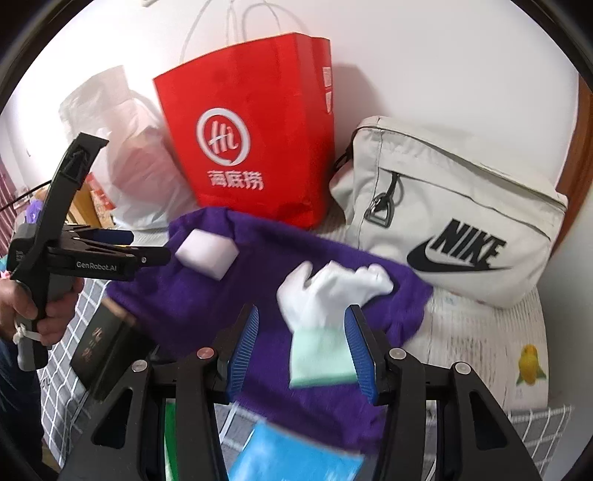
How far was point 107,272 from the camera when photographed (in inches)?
4.80

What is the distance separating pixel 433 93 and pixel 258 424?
1.448ft

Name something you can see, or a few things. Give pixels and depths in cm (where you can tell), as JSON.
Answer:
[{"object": "purple cloth", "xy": [267, 281], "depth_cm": 28.6}, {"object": "white glove", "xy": [325, 292], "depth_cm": 21.1}, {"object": "white plastic bag", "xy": [121, 155], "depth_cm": 25.8}, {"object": "grey Nike bag", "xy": [455, 229], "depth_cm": 20.4}, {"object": "dark box", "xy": [108, 351]}, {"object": "white sponge block", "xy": [207, 255], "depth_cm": 28.1}]

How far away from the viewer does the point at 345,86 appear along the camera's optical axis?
26.9cm

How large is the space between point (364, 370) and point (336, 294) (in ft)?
0.454

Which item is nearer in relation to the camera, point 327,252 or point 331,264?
point 331,264

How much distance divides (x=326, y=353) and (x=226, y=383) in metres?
0.158

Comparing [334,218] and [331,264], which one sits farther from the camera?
[334,218]

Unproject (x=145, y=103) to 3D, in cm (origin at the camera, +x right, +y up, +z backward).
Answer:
(-35.2, 33.7, -34.0)

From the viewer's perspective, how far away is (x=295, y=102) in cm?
19.9

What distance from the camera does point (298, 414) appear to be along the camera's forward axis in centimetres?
16.7

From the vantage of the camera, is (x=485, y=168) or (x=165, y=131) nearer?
(x=485, y=168)

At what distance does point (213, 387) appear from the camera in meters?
0.063

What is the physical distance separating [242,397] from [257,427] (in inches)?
2.28

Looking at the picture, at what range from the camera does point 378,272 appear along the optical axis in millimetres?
223

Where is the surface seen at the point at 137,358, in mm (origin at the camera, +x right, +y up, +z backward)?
(-200, -131, -203)

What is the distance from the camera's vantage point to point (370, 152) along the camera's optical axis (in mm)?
240

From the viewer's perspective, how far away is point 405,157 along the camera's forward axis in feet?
0.702
